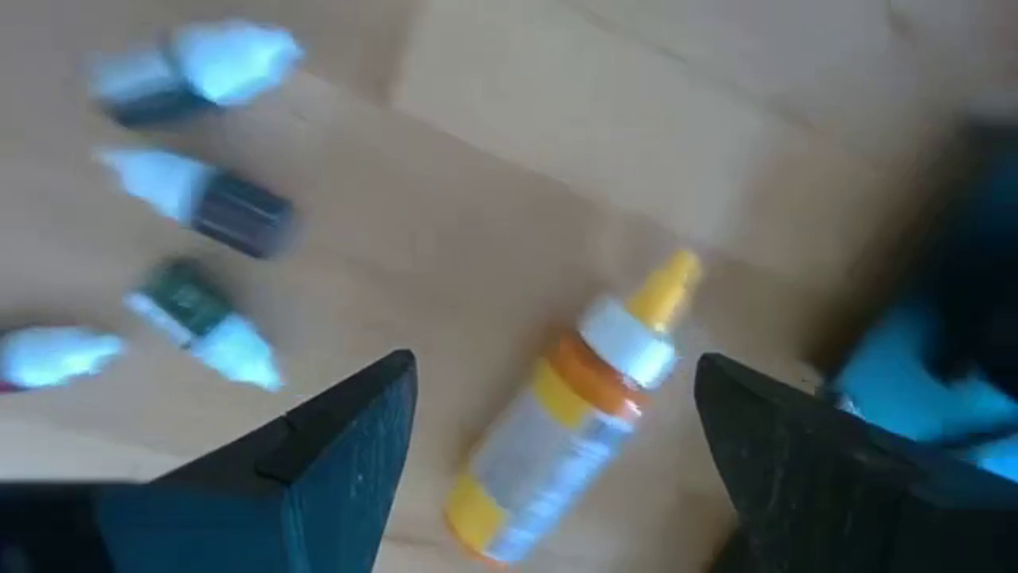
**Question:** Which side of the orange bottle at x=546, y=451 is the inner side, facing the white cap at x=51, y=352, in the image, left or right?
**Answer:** Left

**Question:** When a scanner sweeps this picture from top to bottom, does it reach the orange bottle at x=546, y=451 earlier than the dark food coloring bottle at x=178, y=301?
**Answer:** No

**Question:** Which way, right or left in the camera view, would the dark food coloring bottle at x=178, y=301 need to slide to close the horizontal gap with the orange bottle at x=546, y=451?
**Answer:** Right

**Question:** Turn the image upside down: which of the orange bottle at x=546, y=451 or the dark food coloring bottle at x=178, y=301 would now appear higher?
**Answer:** The orange bottle

